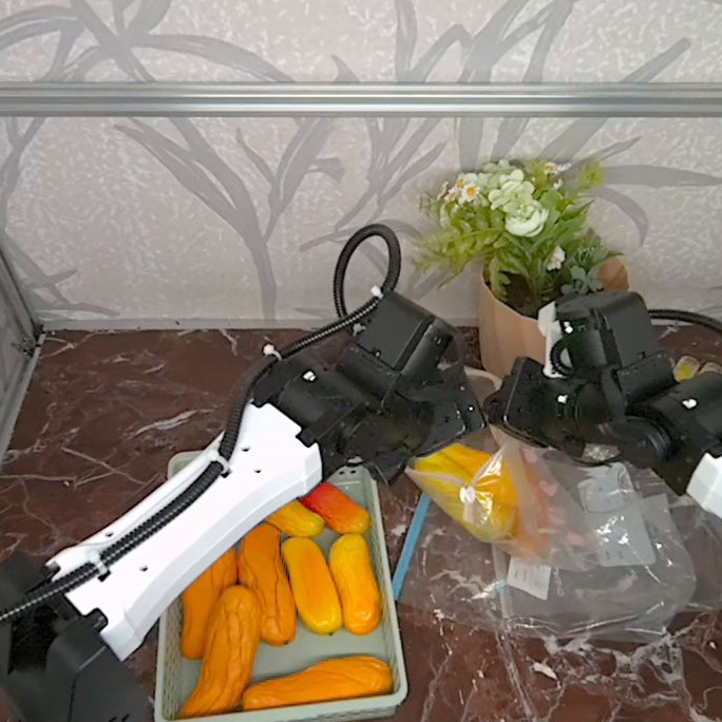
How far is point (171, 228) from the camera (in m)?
1.13
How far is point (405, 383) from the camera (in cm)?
60.6
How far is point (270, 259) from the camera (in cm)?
117.9
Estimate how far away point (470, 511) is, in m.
0.73
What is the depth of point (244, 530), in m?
0.52
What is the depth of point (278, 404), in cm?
53.8
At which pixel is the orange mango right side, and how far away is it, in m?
(347, 557), 0.919 m
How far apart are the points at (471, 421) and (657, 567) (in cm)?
41.1
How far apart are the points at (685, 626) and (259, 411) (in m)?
0.65
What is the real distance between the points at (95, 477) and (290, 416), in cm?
61.8
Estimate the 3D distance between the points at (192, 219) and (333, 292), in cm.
49.0
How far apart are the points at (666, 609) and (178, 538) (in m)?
0.62
